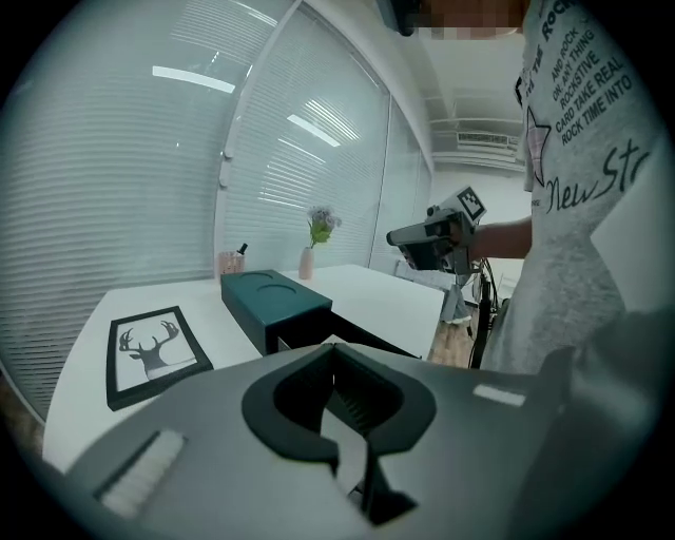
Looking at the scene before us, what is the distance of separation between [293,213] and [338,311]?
0.487 metres

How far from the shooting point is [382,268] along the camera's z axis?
1.577 metres

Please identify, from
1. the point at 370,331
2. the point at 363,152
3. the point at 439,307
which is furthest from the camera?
the point at 363,152

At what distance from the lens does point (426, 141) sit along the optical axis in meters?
2.101

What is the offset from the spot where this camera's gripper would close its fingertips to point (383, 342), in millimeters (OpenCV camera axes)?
(71, 67, 127)

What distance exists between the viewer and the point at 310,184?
0.702m

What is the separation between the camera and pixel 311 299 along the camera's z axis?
312 millimetres

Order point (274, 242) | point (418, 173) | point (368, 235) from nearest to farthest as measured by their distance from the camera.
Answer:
point (274, 242), point (368, 235), point (418, 173)

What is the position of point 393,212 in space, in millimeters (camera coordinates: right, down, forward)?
(594, -558, 1486)

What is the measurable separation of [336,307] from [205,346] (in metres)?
0.327

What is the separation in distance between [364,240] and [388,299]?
68.9cm

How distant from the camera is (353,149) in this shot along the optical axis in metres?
0.856

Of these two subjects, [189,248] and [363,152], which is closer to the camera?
[189,248]

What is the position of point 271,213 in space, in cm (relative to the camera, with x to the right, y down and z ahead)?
(-25.6, -22.2, 60.0)

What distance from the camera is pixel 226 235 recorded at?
48.9cm

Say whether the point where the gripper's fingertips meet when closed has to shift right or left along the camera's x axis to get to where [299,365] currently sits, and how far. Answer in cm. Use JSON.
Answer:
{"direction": "left", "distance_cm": 2.6}

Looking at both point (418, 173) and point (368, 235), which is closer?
point (368, 235)

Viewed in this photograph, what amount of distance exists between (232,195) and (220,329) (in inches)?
17.69

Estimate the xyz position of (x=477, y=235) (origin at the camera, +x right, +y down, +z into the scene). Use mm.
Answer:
(247, -56, 217)

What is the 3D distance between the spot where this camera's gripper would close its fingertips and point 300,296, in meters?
0.217

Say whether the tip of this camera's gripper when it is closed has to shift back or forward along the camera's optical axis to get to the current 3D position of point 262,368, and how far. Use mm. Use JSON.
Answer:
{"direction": "back", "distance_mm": 45}

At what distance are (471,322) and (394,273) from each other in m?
1.647

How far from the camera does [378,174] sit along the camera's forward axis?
1.123 metres

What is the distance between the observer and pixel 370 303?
0.507m

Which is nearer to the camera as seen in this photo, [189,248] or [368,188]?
[189,248]

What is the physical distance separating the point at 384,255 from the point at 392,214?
1.381 ft

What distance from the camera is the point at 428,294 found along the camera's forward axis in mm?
690
